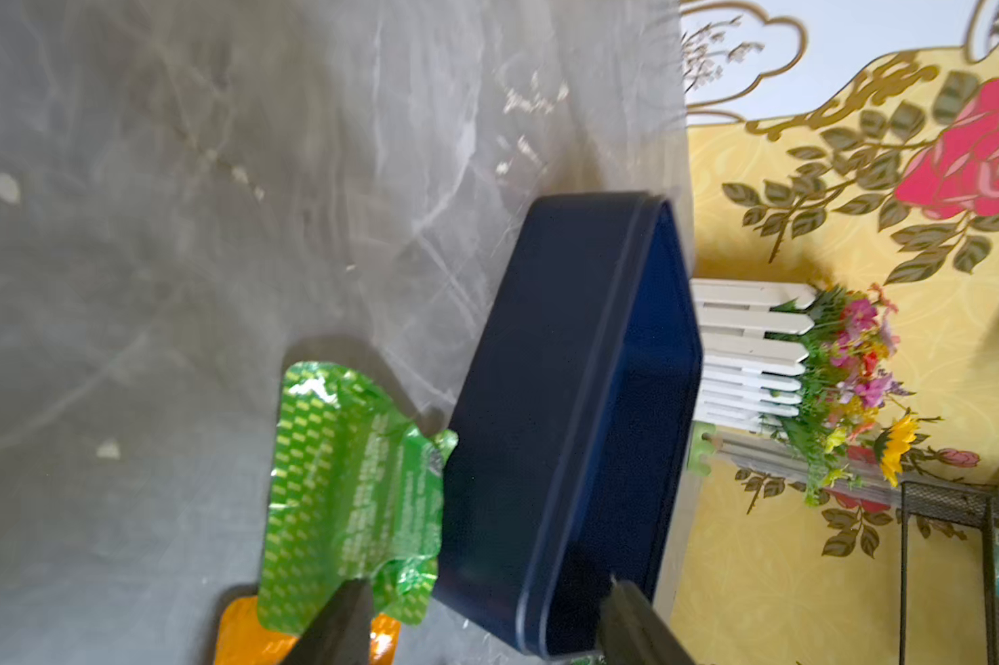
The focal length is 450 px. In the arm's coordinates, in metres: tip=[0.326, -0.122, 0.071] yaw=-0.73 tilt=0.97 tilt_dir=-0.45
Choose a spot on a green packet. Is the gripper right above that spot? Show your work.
Green packet: at (352, 497)
Going straight down, the gripper lands at: (340, 529)
Offset right in the picture ≈ 0.005 m
Offset up in the picture ≈ 0.006 m
Picture right, in the arm's axes = (cos(yaw), sin(yaw)) = (cos(-0.73), sin(-0.73)) = (0.745, -0.667)
Picture up, in the arm's axes = (-sin(yaw), cos(yaw)) = (0.667, 0.745)
Move = offset right · picture right + offset up · picture up = 0.005 · (0.745, -0.667) + 0.006 · (0.667, 0.745) = (0.008, 0.001) m
Goal = tip + move = (0.326, -0.122) + (0.008, 0.001) = (0.334, -0.121) m
Distance to move = √(0.008² + 0.001²) = 0.008 m
Lined up (within 0.02 m)? 0.008 < 0.02, so yes
